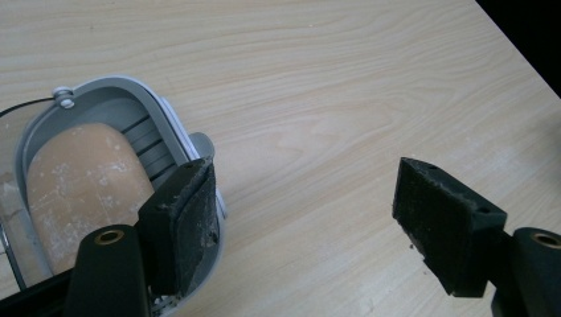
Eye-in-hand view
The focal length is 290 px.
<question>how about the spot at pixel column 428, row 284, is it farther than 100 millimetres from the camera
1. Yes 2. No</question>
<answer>1. Yes</answer>
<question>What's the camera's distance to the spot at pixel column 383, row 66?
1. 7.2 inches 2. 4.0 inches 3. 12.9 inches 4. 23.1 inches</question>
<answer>3. 12.9 inches</answer>
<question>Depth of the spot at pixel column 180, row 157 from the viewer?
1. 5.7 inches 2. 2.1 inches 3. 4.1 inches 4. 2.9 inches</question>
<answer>1. 5.7 inches</answer>
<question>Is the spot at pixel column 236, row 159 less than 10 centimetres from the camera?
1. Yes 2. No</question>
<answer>2. No</answer>
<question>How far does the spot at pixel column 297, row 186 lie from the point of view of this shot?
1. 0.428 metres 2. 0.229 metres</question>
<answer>2. 0.229 metres</answer>
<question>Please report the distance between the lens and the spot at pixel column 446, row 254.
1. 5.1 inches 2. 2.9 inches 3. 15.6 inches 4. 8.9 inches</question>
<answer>2. 2.9 inches</answer>
